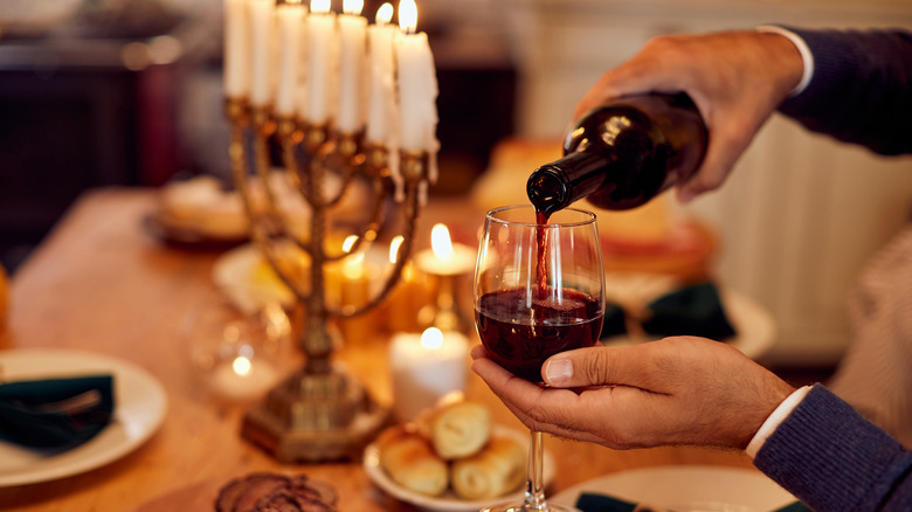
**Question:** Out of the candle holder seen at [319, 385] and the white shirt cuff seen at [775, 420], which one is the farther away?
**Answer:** candle holder

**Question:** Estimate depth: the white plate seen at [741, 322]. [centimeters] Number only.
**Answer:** 154.2

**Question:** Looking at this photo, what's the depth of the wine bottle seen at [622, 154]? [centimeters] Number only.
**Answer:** 114.0

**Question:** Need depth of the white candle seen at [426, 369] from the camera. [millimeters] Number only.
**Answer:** 1279

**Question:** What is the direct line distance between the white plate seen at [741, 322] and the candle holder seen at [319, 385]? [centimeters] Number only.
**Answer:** 55.8

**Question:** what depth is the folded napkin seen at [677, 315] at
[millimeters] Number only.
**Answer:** 1446

